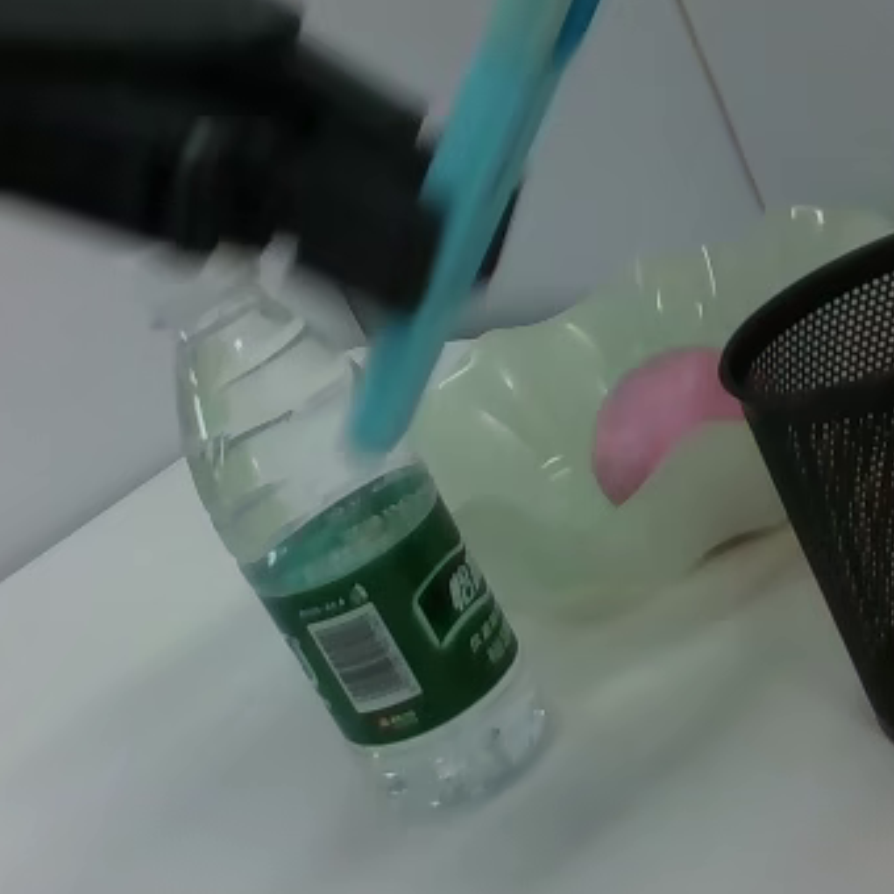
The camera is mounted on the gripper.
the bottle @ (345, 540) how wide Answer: About 0.057 metres
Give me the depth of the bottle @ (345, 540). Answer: About 0.424 metres
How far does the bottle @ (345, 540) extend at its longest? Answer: About 0.162 metres
